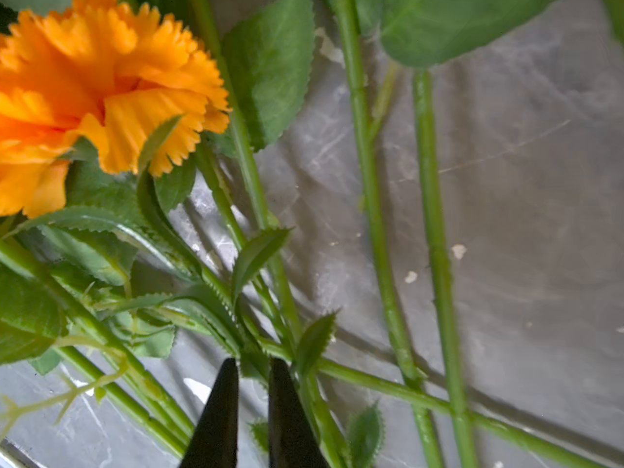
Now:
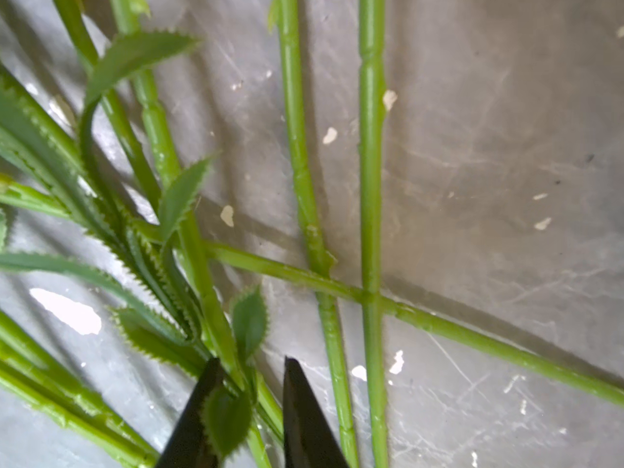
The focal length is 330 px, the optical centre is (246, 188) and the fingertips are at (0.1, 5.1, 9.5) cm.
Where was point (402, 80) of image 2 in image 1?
[469, 237]
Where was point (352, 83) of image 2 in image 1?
[424, 240]
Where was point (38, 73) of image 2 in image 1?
[200, 236]
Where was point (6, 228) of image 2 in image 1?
[174, 336]
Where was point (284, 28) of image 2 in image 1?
[370, 209]
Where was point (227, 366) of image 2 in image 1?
[335, 462]
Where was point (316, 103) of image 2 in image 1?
[398, 254]
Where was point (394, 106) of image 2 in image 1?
[464, 255]
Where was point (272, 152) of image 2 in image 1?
[365, 288]
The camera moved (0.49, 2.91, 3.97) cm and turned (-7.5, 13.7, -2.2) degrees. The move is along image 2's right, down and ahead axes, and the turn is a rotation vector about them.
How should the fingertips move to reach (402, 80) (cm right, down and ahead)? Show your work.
Same point in image 1: (469, 237)
Lens distortion: small, but non-square pixels can throw off triangulation
Depth by eye ~ 8.8 cm
Right of the camera ~ 4.2 cm
Down from the camera ~ -2.7 cm
Offset = (right, down, depth) - fingertips = (4.2, -2.7, 8.8) - (0.1, 5.1, 9.5) = (4.1, -7.8, -0.7) cm
Between the fingers? no
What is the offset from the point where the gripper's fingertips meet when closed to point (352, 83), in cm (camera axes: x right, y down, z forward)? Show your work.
Same point in image 1: (424, 240)
Lens distortion: small, but non-square pixels can throw off triangulation
Depth by eye ~ 8.9 cm
Right of the camera ~ 2.8 cm
Down from the camera ~ -2.6 cm
Offset = (right, down, depth) - fingertips = (2.8, -2.6, 8.9) - (0.1, 5.1, 9.5) = (2.7, -7.7, -0.6) cm
Between the fingers? no
